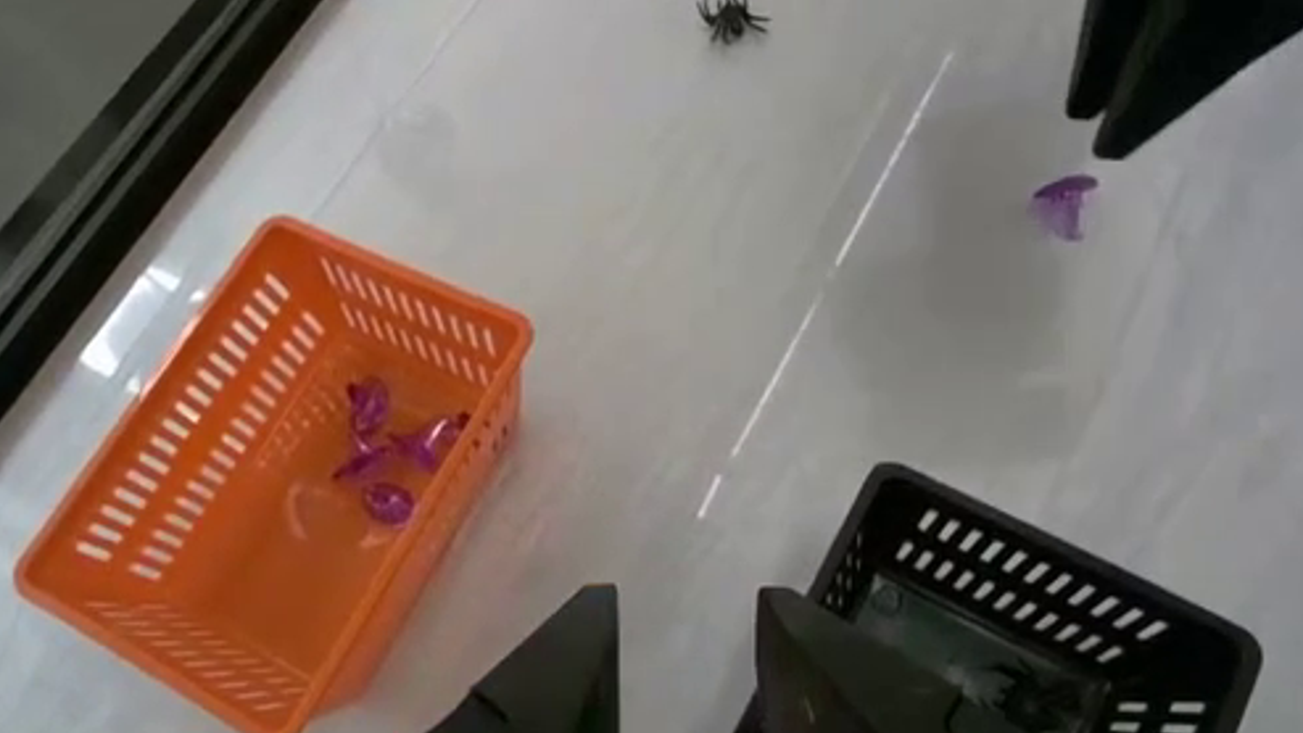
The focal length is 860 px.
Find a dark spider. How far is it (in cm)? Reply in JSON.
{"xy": [1040, 702], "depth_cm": 27.4}
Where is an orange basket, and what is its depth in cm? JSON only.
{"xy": [214, 560], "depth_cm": 32.1}
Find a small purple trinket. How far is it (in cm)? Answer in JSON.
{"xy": [1059, 201], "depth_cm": 33.5}
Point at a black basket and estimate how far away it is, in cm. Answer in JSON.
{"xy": [1169, 663], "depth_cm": 24.5}
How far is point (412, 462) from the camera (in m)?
0.325
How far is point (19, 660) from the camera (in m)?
0.321
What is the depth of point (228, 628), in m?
0.312
